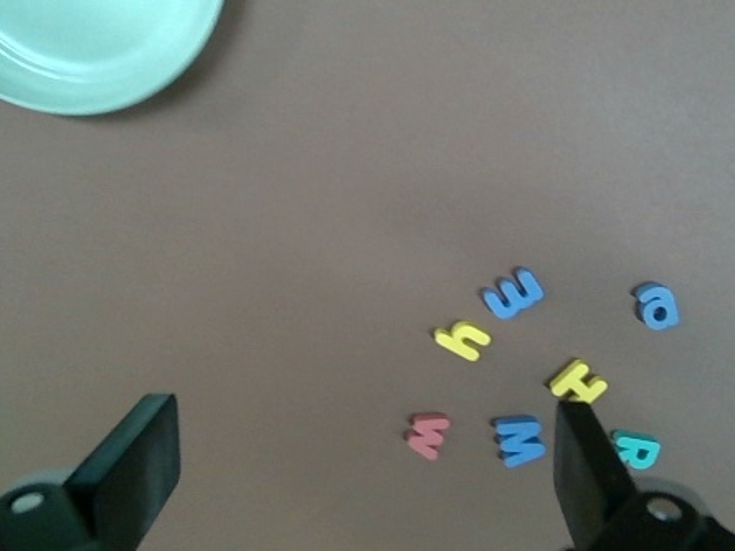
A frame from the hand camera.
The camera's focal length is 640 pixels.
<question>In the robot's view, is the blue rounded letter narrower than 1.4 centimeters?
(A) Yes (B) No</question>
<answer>B</answer>
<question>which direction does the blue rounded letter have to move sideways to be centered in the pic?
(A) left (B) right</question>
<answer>A</answer>
